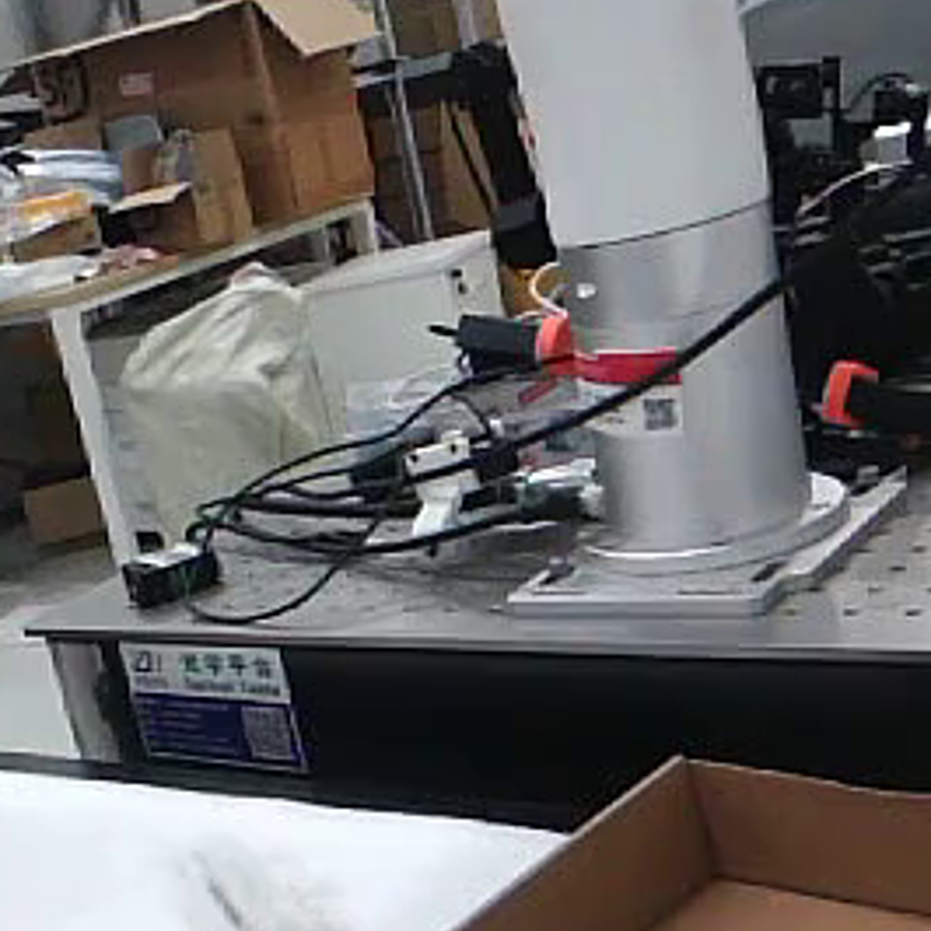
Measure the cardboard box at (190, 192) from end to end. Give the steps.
Actual size ≈ 28.7 cm
Endpoints: (114, 208), (241, 183)
Size in pixels = √((241 − 114)² + (208 − 183)²) = 129 px
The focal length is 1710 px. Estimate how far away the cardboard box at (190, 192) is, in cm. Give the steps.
Distance from the camera = focal length × actual size ÷ size in pixels = 1710 × 28.7 ÷ 129 = 380.4 cm
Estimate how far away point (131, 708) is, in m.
0.981
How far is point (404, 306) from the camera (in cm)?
332.8
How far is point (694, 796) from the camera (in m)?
0.637
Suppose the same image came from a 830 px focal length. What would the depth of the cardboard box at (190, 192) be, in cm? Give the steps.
Distance from the camera = focal length × actual size ÷ size in pixels = 830 × 28.7 ÷ 129 = 184.7 cm
